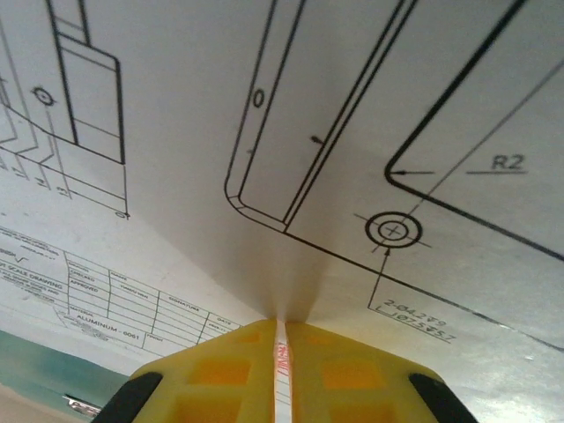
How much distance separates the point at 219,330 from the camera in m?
0.106

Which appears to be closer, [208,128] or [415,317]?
[208,128]

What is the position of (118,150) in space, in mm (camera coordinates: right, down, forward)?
(-30, -11, 63)

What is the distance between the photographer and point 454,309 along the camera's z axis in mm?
70

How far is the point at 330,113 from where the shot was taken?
4.8 cm

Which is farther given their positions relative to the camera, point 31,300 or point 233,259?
point 31,300

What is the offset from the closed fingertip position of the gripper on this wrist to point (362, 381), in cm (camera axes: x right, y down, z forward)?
(1.5, 0.0, -2.5)

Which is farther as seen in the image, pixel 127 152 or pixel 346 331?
pixel 346 331

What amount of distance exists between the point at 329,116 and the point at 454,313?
1.98 inches

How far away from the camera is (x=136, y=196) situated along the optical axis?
0.232 feet

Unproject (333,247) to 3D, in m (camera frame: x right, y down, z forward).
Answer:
(0.010, 0.007, 0.067)

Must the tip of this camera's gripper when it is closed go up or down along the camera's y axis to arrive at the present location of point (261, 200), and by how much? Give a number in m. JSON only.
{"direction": "up", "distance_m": 0.036}

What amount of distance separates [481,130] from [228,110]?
35mm

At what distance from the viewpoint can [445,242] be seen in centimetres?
5.9

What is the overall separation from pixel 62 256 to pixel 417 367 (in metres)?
0.095

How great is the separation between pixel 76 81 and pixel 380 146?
0.048 metres

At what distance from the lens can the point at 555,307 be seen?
6.3 centimetres

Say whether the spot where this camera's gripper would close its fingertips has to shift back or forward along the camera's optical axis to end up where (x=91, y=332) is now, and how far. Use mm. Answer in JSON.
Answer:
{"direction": "forward", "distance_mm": 46}

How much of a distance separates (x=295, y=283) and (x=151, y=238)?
3.5 cm

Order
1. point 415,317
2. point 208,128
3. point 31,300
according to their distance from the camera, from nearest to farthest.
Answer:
1. point 208,128
2. point 415,317
3. point 31,300

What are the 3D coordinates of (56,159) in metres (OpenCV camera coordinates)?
(-0.045, -0.010, 0.069)

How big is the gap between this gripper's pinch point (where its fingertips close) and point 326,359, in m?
0.025

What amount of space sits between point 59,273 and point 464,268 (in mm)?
112

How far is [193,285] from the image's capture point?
9.1 cm

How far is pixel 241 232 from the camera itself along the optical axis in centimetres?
7.1

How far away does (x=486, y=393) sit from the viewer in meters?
0.091

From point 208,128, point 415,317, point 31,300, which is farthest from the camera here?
point 31,300
